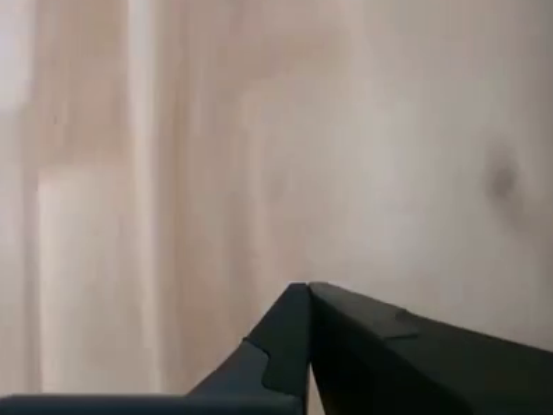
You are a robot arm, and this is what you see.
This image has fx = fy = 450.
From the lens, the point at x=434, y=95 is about 0.159 m away.
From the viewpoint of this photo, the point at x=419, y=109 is 0.159 m away.
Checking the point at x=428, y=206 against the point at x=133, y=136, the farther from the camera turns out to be the point at x=133, y=136.
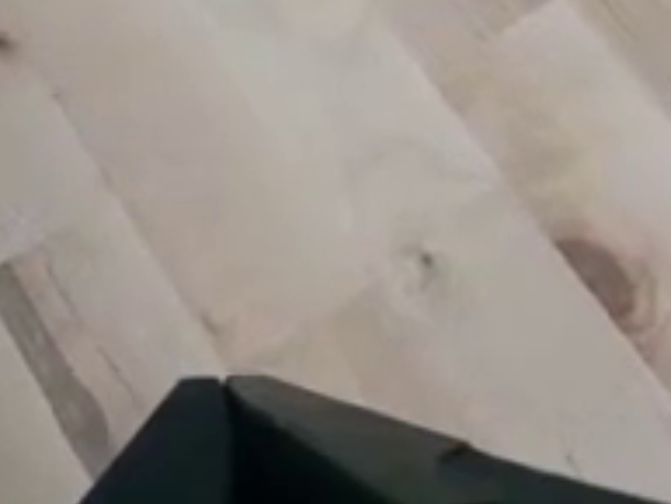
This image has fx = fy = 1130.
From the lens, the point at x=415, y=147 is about 0.310 m away.
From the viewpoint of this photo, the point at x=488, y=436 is 0.288 m away.
